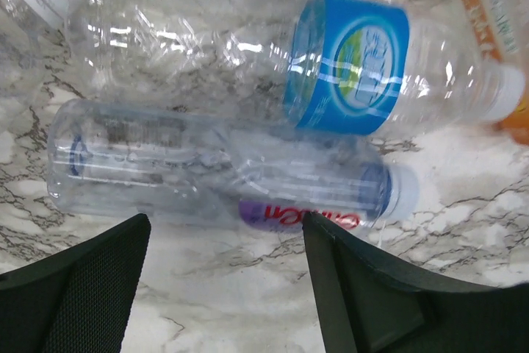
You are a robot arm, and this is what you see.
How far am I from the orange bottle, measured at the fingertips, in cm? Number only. 17.6
